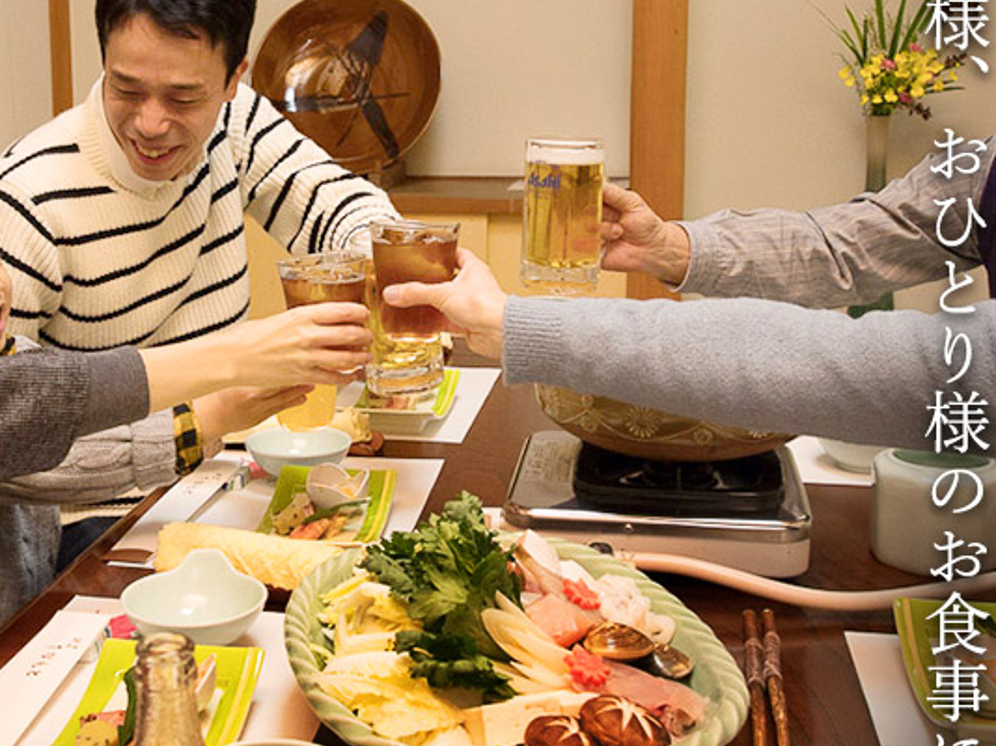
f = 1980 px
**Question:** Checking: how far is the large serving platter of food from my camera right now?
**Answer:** About 1.2 m.

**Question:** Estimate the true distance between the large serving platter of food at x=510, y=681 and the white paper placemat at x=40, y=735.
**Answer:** About 0.3 m.

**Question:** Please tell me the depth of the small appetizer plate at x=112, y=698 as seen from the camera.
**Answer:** About 1.3 m.

